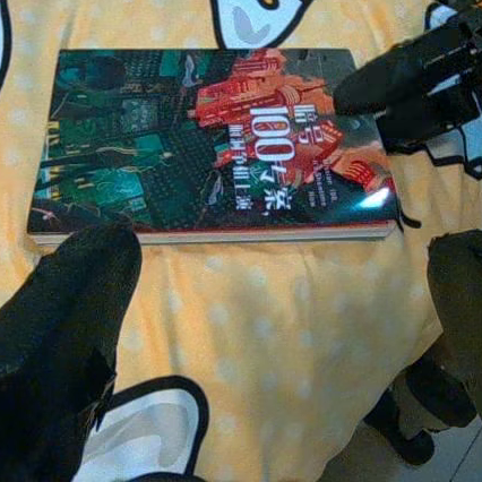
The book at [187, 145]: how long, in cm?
20.2
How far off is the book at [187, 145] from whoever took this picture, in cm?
27.5
